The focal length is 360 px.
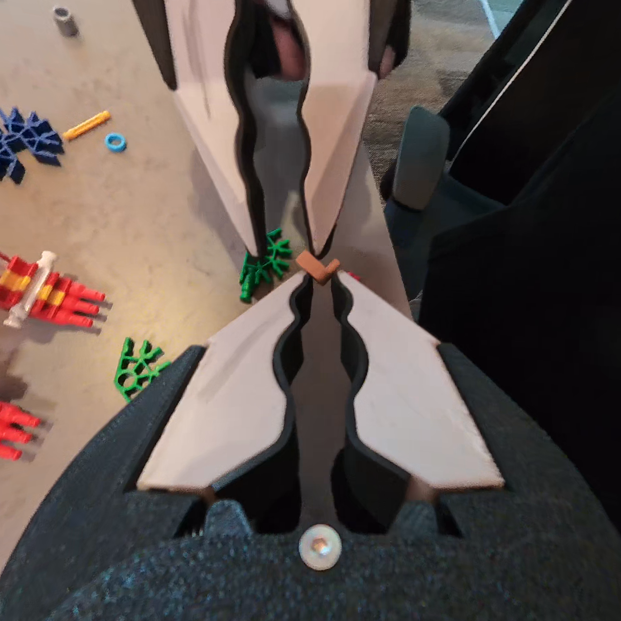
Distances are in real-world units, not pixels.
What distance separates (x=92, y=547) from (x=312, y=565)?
33 millimetres

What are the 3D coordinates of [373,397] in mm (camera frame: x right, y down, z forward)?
(14, 19, 79)

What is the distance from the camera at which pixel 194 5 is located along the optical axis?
124 millimetres

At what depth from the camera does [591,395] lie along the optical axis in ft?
0.525

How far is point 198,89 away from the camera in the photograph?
13.0 cm

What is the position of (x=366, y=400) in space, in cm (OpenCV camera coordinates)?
(1.3, 2.0, 7.9)

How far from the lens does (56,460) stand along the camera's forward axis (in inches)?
6.12

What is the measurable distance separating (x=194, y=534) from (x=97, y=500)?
1.7 centimetres

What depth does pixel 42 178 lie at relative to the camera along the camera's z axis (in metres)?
0.187

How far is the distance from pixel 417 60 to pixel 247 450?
2059 millimetres

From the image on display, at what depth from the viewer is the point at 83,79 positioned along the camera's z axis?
0.208m

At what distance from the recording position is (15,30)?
20.7 centimetres

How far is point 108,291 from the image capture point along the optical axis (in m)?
0.179

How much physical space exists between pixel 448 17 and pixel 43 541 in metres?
2.420

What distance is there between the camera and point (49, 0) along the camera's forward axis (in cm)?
21.6

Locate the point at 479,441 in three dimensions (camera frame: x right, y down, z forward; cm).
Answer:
(3.3, 2.6, 6.8)
